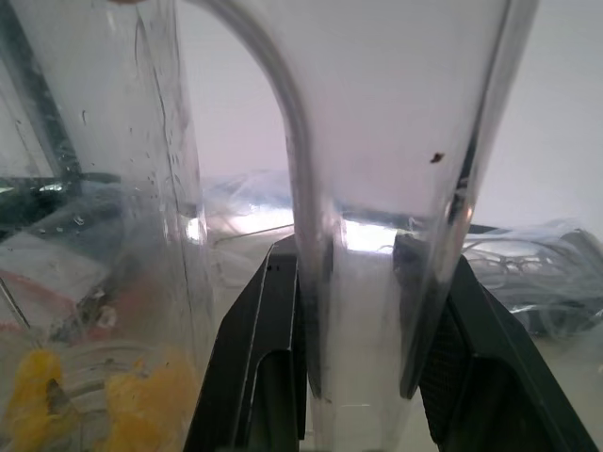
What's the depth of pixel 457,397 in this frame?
2.4 inches
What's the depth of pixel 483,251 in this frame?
16.9 inches
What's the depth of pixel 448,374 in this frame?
2.5 inches
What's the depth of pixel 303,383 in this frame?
2.6 inches
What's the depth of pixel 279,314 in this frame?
2.5 inches
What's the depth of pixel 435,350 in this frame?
2.6 inches
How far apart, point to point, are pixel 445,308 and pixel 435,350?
0.3 inches
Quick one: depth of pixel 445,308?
2.6 inches
